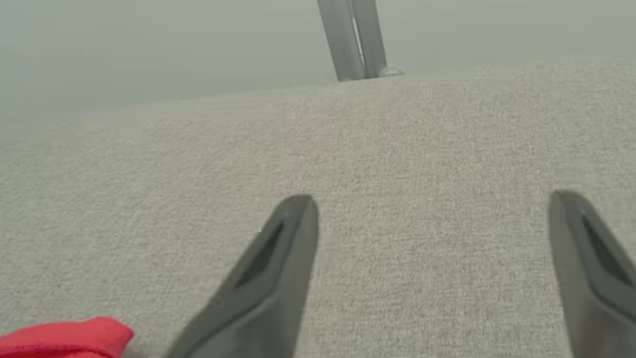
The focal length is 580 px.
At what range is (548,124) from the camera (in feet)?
1.063

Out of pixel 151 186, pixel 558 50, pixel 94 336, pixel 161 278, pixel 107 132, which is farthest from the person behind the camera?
pixel 558 50

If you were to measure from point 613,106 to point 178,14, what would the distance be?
58.1 cm

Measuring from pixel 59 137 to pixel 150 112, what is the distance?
2.67 inches

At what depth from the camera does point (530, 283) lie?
231 millimetres

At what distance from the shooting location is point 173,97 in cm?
83.3

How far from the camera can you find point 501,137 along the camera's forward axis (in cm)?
32.3

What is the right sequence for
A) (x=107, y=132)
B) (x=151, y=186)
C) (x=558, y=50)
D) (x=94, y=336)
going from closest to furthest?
(x=94, y=336) < (x=151, y=186) < (x=107, y=132) < (x=558, y=50)

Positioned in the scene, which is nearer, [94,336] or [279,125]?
[94,336]

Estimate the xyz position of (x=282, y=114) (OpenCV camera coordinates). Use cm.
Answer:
(-2.4, -4.5, 41.7)

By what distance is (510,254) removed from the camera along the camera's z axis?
24.6cm

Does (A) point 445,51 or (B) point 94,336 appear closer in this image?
(B) point 94,336

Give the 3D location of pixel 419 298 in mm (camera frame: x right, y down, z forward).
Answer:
(43, 51, 241)

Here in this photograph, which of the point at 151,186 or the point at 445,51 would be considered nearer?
the point at 151,186

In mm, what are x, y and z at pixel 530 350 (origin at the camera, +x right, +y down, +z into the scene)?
(79, 64, 207)

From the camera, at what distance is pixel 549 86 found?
36.7 centimetres

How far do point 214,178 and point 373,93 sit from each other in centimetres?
13.3

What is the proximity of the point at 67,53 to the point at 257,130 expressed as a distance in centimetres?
52.8

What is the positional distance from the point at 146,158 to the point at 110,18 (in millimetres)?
446

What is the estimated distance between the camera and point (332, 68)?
0.761 meters

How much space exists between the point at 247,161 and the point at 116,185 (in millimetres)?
84

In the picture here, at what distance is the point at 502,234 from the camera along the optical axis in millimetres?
256

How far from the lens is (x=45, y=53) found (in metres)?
0.832
